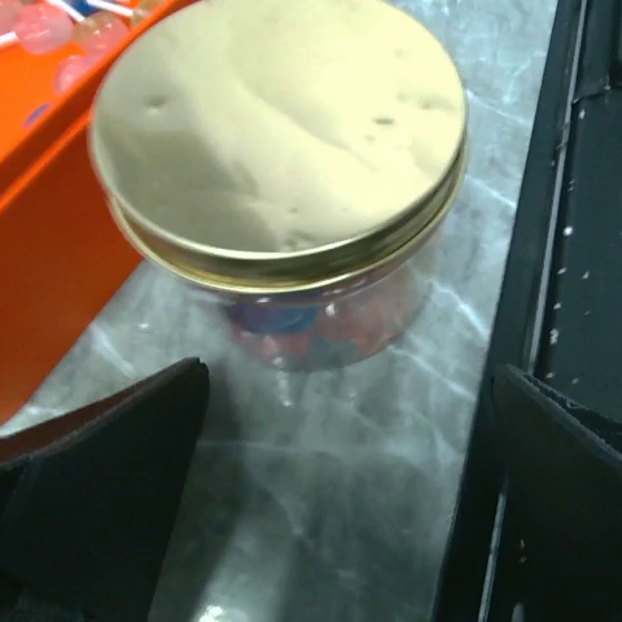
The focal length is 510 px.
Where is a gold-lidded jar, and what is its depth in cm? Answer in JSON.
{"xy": [276, 141], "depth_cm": 10.5}
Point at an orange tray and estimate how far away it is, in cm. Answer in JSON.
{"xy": [43, 258], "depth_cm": 13.2}
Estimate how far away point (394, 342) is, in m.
0.160
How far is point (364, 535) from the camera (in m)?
0.137
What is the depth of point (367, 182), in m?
0.100
